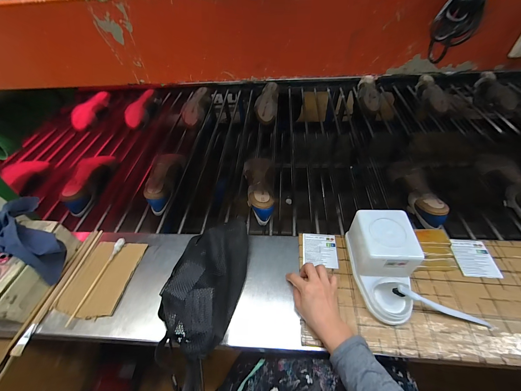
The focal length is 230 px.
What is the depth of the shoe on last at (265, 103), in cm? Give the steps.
Endpoints: (268, 82), (265, 125)
Actual size ≈ 19.5 cm
Size in pixels = √((268 - 265)² + (125 - 82)²) = 43 px
Depth = focal length × actual size / size in pixels = 230 × 19.5 / 43 = 104.3 cm
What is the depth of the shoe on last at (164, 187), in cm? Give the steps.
Endpoints: (180, 154), (154, 214)
Actual size ≈ 21.8 cm
Size in pixels = √((180 - 154)² + (214 - 154)²) = 65 px
Depth = focal length × actual size / size in pixels = 230 × 21.8 / 65 = 77.1 cm
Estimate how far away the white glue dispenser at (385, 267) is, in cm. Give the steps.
Endpoints: (375, 209), (402, 324)
Actual size ≈ 22.8 cm
Size in pixels = √((402 - 375)² + (324 - 209)²) = 118 px
Depth = focal length × actual size / size in pixels = 230 × 22.8 / 118 = 44.4 cm
